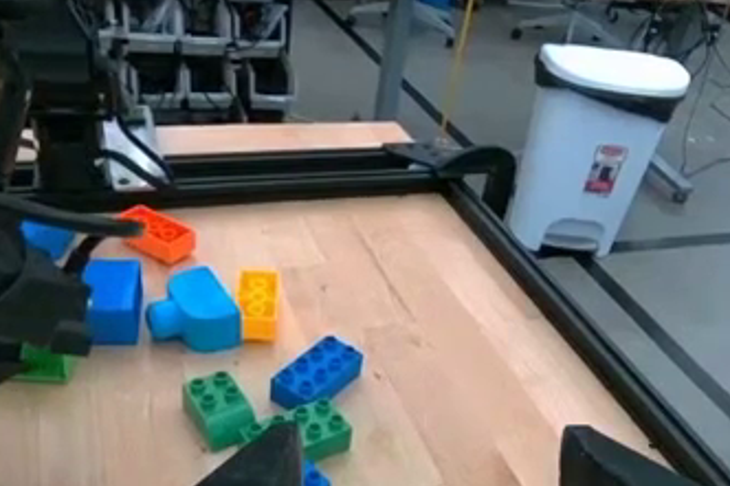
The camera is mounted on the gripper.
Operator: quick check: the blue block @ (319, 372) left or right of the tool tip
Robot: That's left.
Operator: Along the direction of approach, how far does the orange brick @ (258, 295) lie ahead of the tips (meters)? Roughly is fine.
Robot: Looks like 0.42 m.
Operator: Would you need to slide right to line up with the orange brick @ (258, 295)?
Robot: No
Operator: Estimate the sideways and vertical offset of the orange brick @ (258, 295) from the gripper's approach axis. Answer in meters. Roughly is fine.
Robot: The gripper should go 0.10 m left and 0.11 m down.
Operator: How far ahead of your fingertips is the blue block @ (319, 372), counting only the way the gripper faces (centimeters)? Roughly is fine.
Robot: Roughly 34 cm.
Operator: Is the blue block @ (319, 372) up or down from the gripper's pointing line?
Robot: To aim directly at the blue block @ (319, 372), the end effector must shift, in its own frame, down.
